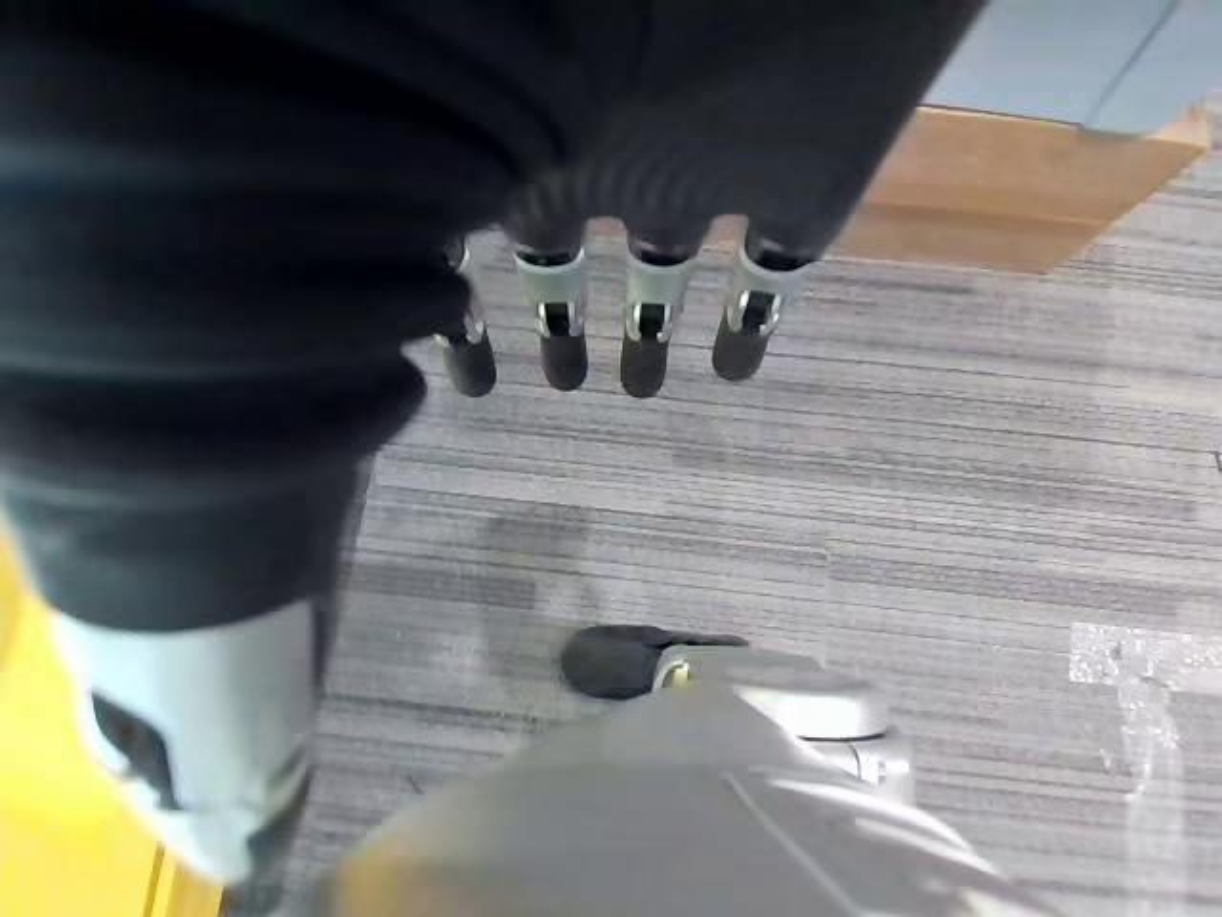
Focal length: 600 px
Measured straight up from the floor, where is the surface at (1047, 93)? 8.3 in
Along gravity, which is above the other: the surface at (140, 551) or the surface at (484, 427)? the surface at (140, 551)
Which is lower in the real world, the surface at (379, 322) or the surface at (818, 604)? the surface at (818, 604)
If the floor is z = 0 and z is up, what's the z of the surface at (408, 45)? 22.6 in
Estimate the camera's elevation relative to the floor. 24.0 in
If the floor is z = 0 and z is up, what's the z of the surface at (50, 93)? 22.9 in
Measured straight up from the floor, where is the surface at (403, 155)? 22.3 in
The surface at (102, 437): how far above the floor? 22.4 in
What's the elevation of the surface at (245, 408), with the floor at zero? 22.2 in
